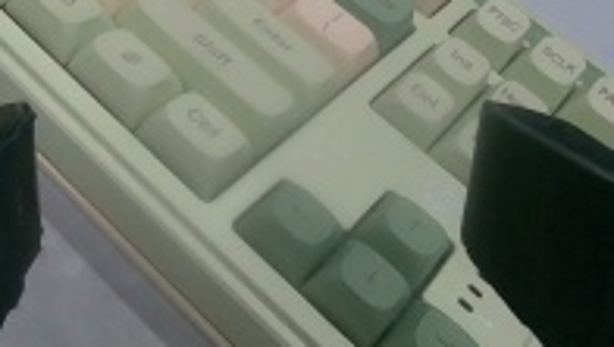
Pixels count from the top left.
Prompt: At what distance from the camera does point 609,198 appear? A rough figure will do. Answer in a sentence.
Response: From where the picture was taken, point 609,198 is about 81 millimeters away.

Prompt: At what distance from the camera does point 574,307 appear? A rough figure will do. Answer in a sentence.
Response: From where the picture was taken, point 574,307 is about 87 millimeters away.

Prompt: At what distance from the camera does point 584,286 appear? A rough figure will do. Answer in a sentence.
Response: From where the picture was taken, point 584,286 is about 85 millimeters away.

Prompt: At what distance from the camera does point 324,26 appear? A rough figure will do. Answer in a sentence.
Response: From where the picture was taken, point 324,26 is about 184 millimeters away.

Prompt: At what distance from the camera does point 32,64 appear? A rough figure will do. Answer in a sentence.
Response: From where the picture was taken, point 32,64 is about 149 millimeters away.

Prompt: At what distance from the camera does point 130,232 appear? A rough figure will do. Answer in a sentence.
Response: From where the picture was taken, point 130,232 is about 149 millimeters away.

